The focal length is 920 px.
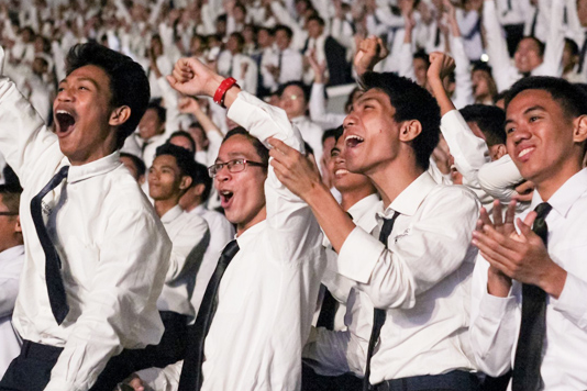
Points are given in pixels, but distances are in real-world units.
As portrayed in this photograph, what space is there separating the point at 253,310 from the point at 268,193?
375 mm

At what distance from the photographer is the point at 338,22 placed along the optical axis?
10.3 metres

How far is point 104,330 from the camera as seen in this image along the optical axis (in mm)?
2615

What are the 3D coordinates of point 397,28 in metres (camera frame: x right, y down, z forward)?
(1.16, -1.86, 10.18)

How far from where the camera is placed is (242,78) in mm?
9427

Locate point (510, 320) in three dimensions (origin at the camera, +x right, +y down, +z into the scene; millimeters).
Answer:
(551, 317, 2331)

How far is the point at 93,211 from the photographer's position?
113 inches

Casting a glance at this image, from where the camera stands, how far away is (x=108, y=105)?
302 centimetres

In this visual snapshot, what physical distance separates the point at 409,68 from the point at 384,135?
4.50 metres

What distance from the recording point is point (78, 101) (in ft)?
9.75

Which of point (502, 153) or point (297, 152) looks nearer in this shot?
point (297, 152)

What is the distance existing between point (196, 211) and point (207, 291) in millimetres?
1991

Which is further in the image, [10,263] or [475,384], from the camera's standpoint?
[10,263]

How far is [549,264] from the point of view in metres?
2.10

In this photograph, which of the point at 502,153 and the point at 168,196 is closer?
the point at 502,153

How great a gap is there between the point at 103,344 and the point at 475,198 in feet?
3.80

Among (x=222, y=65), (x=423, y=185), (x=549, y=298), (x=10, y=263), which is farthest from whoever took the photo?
(x=222, y=65)

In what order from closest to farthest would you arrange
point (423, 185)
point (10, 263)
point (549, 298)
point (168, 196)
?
1. point (549, 298)
2. point (423, 185)
3. point (10, 263)
4. point (168, 196)

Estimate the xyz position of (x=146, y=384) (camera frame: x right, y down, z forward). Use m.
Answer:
(-0.47, 0.61, 2.95)

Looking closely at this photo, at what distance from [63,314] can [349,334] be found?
3.11 feet

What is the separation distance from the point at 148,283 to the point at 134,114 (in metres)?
0.62

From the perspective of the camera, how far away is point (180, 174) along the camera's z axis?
4850mm

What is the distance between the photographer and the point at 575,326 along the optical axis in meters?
2.21
